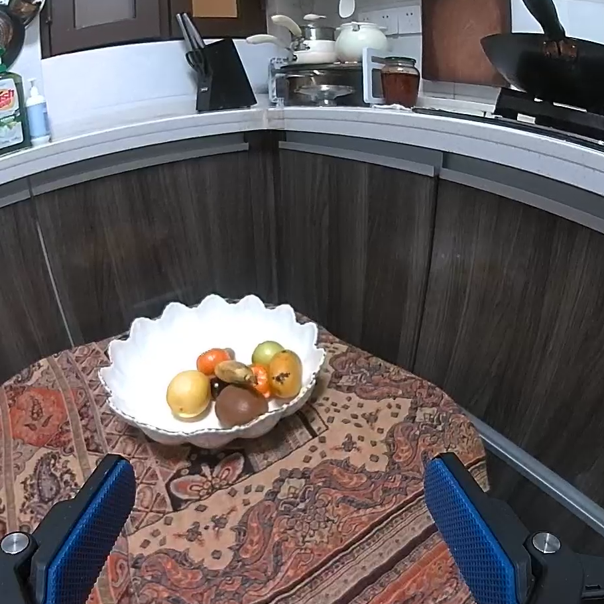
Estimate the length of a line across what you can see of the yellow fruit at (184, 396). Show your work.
Physical span ~ 5.4 cm
Opposite edges: (166, 396), (211, 396)
Span in the image = 211 - 166 = 45 px
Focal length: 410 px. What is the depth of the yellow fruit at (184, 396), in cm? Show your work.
Distance = focal length * physical span / span in the image = 410 * 5.4 / 45 = 49.2 cm
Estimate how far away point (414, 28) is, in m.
0.852
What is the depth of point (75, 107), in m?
0.895
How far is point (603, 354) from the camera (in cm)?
33.9
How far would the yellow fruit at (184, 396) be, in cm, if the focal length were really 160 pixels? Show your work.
Distance = focal length * physical span / span in the image = 160 * 5.4 / 45 = 19.2 cm
